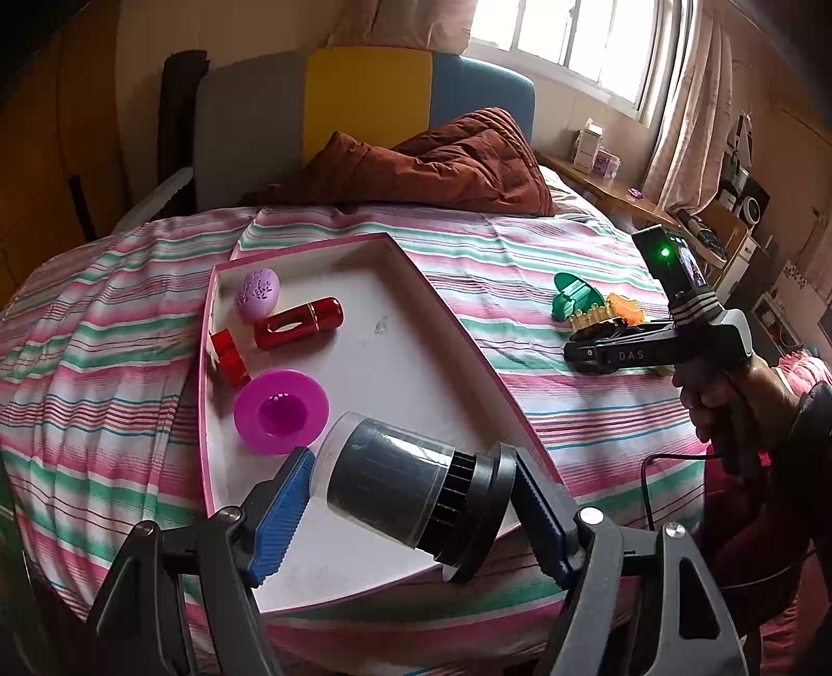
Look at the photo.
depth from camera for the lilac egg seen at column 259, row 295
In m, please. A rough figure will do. 0.23 m
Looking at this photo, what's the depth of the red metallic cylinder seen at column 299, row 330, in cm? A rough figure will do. 23 cm
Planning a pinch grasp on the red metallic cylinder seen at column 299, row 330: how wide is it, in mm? 25 mm
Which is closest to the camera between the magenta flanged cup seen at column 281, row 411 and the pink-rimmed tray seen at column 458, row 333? the magenta flanged cup
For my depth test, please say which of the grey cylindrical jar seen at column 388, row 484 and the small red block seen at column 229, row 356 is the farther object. the small red block
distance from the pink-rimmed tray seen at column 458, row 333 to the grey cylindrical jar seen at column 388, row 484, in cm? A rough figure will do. 15 cm
